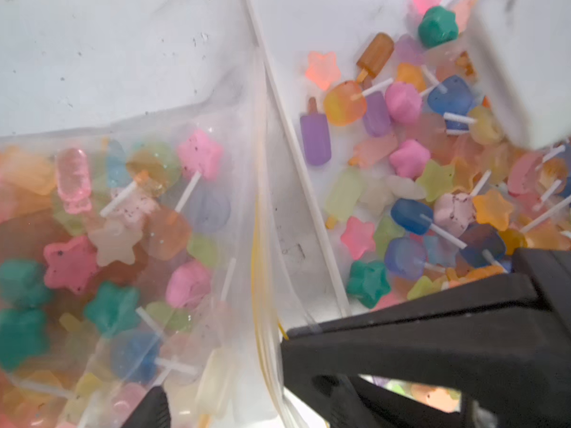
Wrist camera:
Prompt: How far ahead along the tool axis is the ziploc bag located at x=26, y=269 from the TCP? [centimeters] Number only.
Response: 4.7

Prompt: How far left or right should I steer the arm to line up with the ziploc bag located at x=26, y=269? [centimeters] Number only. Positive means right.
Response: -9.4

